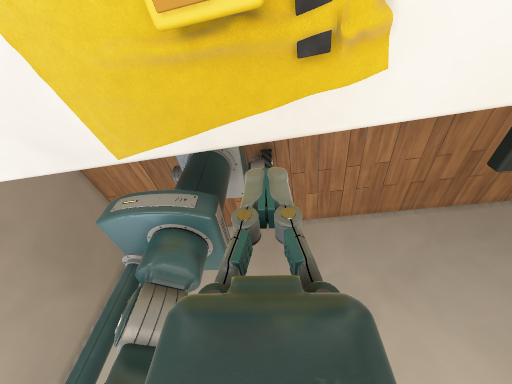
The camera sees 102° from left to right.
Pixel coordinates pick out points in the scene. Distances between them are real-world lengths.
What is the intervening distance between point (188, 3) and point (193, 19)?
0.015 m

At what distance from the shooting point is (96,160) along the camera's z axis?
486 millimetres

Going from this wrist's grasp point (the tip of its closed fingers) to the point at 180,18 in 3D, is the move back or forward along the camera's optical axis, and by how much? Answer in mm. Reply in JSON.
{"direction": "forward", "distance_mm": 129}

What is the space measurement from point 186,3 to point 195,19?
1.6 centimetres

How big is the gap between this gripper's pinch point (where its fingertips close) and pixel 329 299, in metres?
0.073

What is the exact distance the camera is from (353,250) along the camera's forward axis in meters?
1.467

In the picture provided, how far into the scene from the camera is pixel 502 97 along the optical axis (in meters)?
0.369

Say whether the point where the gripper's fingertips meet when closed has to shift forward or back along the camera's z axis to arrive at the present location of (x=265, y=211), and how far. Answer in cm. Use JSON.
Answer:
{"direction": "back", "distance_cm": 1.9}

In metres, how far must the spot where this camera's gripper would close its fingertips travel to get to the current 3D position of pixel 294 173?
1.329

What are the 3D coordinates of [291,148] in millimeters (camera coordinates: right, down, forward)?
(220, -270, 1288)

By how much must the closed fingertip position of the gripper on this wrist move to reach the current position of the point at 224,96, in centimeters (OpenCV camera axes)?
(-6.4, -17.3, 26.0)

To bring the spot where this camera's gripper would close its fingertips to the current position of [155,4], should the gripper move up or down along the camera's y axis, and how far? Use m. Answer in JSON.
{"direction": "up", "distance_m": 0.213}

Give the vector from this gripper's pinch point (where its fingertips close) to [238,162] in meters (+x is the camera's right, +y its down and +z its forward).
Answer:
(-0.075, -0.114, 0.697)

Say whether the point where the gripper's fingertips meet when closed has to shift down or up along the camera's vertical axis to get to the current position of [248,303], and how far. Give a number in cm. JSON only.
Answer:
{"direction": "down", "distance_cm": 3.2}

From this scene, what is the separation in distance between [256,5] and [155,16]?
12.1 cm

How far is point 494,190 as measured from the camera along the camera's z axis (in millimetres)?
1471

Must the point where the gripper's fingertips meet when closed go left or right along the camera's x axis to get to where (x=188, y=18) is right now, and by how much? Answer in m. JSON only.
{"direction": "left", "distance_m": 0.087}

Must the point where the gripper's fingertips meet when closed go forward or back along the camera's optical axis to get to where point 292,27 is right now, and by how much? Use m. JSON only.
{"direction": "forward", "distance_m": 0.174}

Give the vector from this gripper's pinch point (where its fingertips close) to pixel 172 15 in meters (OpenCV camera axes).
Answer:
(-0.106, -0.209, 0.127)

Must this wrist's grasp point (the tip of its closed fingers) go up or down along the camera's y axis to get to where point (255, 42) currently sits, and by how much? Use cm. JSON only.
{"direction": "up", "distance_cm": 22.3}
